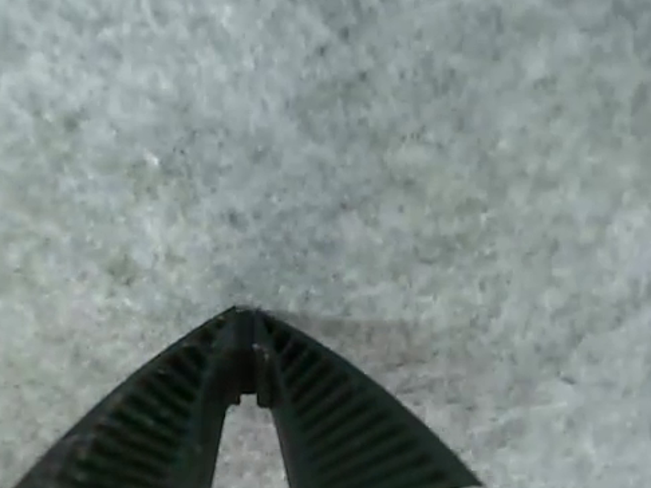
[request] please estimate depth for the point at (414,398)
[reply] 13.1 cm, roughly.
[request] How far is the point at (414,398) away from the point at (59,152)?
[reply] Roughly 8.6 cm in a straight line.
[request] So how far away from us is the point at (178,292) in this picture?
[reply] That's 11.9 cm.
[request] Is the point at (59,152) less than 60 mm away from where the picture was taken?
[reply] No
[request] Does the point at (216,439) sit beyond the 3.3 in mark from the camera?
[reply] Yes
